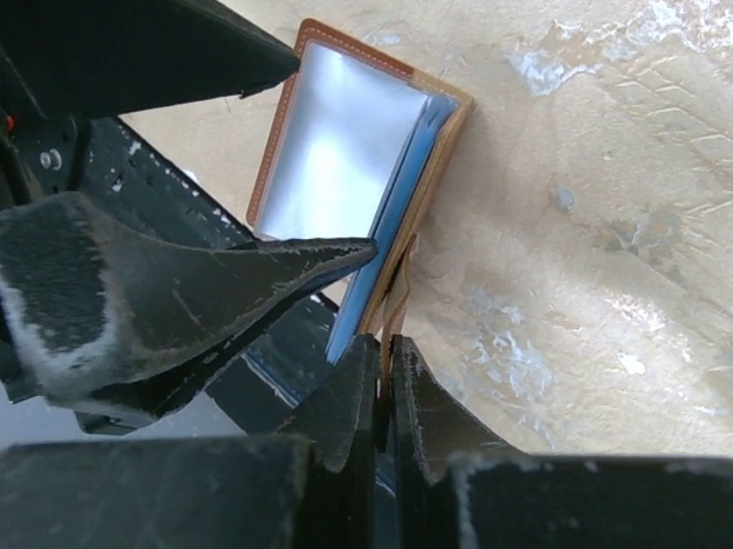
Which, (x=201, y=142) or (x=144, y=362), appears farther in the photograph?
(x=201, y=142)

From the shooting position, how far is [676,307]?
189mm

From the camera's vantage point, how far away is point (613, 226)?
0.194m

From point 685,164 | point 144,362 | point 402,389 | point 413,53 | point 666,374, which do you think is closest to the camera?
point 144,362

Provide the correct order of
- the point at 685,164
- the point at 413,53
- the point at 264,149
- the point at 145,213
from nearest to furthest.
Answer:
the point at 685,164 < the point at 413,53 < the point at 264,149 < the point at 145,213

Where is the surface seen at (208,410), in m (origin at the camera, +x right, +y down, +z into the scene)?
(-0.099, 0.086, 0.342)

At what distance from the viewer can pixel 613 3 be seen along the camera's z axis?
17.6cm

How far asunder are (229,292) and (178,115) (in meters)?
0.228

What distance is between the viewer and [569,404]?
0.221 metres

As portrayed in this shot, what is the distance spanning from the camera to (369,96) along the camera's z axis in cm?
22.8

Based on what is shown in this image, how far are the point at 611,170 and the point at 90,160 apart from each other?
305 mm

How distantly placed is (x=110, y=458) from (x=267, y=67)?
0.162 m

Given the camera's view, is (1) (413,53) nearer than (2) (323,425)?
No

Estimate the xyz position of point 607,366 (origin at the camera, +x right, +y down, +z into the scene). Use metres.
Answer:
(0.096, 0.037, 0.208)

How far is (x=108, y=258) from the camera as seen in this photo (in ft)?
0.207

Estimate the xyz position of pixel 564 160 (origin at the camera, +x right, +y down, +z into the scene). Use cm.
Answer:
(7.4, -4.2, 19.7)

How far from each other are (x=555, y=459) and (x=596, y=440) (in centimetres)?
21.3

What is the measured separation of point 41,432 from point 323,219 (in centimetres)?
37.9

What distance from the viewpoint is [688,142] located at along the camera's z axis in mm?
175

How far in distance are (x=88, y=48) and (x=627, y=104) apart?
0.166m

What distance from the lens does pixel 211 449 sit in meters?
0.034

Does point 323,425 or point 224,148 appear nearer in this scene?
point 323,425

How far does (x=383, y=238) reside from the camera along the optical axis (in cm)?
16.3
